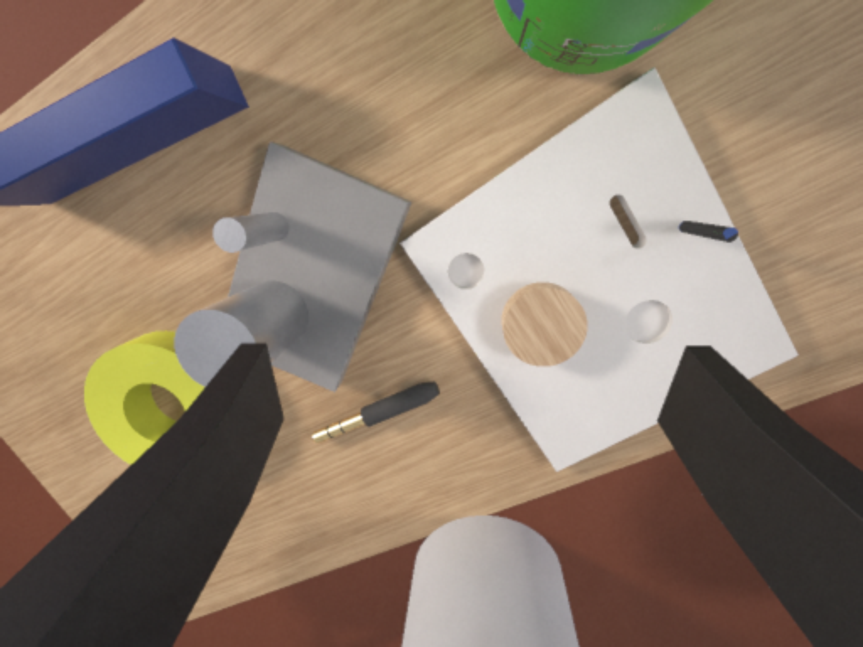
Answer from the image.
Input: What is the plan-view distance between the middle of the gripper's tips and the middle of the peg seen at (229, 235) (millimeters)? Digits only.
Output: 88
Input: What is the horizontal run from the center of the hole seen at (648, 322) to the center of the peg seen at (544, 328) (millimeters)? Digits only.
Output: 45
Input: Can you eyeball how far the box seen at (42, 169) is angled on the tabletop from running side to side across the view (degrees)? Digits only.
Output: 21
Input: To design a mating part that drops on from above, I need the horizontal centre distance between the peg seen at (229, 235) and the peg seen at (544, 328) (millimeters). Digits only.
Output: 119
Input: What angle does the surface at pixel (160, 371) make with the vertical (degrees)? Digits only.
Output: 90
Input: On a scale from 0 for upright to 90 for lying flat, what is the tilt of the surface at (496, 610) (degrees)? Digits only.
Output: 0
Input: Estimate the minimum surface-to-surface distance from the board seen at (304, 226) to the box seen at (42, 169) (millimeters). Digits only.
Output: 19
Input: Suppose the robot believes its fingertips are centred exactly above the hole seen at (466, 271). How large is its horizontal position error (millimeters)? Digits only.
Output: 9
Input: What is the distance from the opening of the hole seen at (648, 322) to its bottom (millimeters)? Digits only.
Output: 4
